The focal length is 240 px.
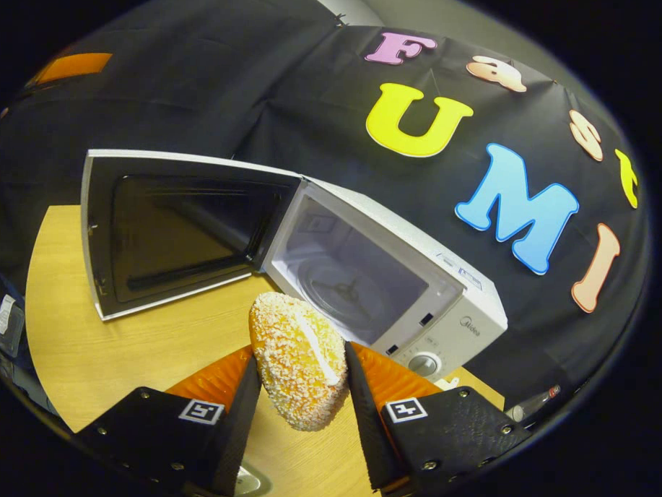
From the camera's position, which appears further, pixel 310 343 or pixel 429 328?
pixel 429 328

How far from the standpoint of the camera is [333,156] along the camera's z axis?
774 mm

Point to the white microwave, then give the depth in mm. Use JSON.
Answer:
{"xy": [453, 303], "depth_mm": 236}

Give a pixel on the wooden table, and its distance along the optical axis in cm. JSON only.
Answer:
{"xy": [127, 347], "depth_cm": 17.5}

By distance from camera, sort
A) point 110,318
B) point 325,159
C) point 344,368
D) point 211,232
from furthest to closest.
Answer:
point 325,159 → point 211,232 → point 110,318 → point 344,368

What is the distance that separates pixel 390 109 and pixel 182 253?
2.561ft

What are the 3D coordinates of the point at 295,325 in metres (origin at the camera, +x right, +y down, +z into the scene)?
(-0.018, 0.048, 0.119)

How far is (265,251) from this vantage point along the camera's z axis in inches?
17.68

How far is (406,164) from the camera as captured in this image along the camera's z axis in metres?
0.656

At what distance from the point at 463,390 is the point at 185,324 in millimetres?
328

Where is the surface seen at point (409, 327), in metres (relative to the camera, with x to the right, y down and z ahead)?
(0.105, 0.114, 0.274)

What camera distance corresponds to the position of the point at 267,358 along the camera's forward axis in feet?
0.352

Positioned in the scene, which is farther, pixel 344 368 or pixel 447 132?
pixel 447 132

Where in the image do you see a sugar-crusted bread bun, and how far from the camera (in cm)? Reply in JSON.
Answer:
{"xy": [298, 360], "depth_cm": 10.5}

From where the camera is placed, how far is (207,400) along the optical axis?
6.5 cm

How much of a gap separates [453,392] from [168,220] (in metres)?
0.296

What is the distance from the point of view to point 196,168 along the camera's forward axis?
0.204m

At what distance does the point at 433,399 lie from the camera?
0.215 feet

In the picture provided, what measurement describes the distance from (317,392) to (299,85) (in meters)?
1.137

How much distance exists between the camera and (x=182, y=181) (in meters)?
0.199

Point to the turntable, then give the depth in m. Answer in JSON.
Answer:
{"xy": [347, 289], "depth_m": 0.452}
